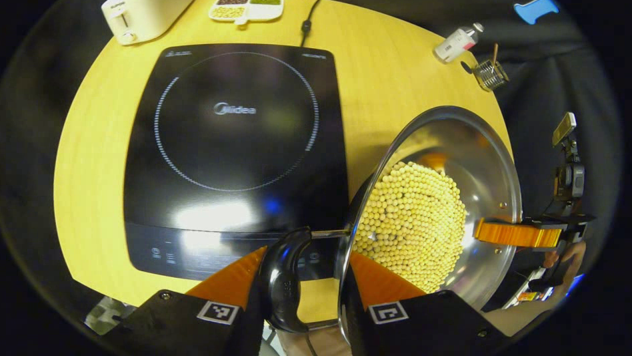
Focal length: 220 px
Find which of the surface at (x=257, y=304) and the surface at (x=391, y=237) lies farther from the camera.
The surface at (x=391, y=237)
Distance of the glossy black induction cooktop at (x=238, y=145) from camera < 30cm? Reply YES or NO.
YES
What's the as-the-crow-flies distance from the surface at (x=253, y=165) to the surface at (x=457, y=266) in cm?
29.3cm
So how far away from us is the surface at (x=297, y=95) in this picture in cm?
25.3cm
